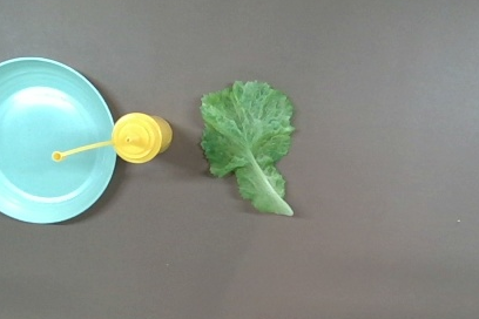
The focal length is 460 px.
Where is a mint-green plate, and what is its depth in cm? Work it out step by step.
Pixel: (31, 109)
Endpoints: (29, 57), (41, 223)
Apparent span = sqrt((41 - 29)^2 + (223 - 57)^2) = 166 px
Real span ≈ 20.1 cm
Distance from the camera = focal length * real span / apparent span = 460 * 20.1 / 166 = 55.7 cm
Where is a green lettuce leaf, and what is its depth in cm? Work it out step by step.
Pixel: (248, 130)
Endpoints: (247, 82), (247, 198)
Apparent span = 198 - 82 = 116 px
Real span ≈ 14.0 cm
Distance from the camera = focal length * real span / apparent span = 460 * 14.0 / 116 = 55.5 cm
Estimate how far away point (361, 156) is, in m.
0.566
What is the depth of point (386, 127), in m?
0.558
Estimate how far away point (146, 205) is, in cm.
58.5
